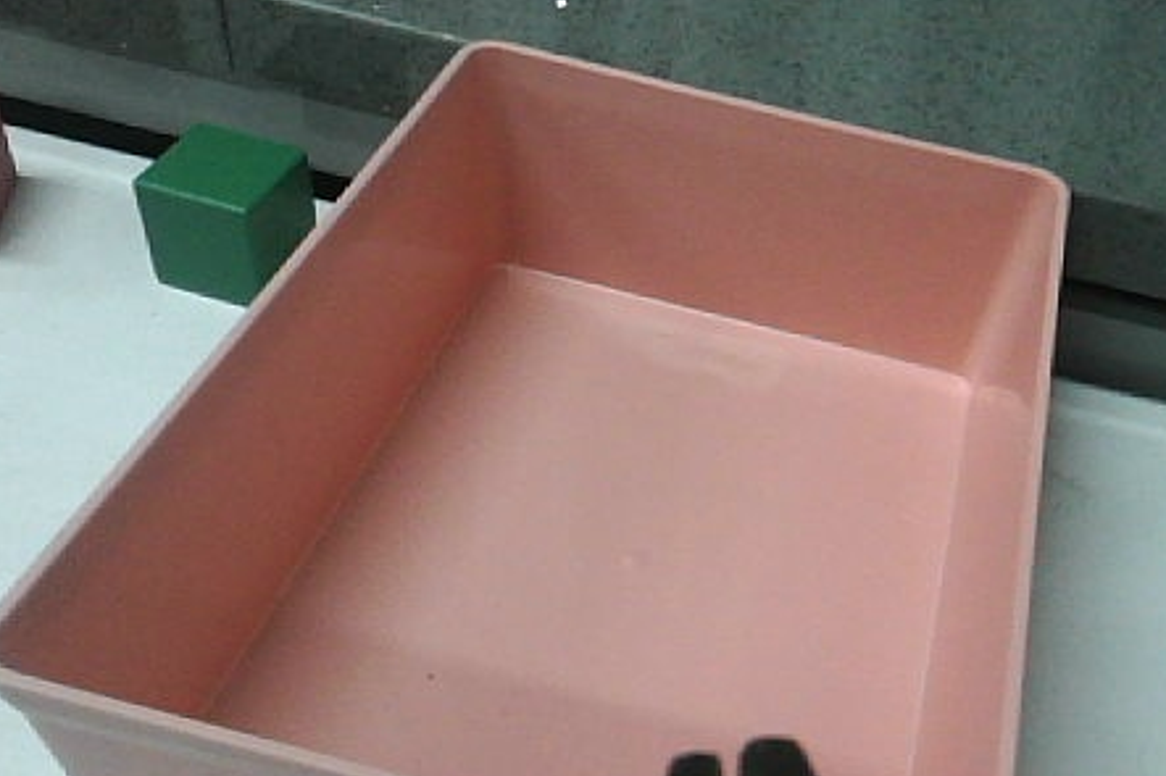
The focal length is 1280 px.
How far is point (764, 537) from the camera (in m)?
0.47
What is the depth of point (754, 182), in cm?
50.6
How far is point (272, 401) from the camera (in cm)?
39.6
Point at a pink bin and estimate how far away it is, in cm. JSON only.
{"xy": [617, 451], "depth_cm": 49.1}
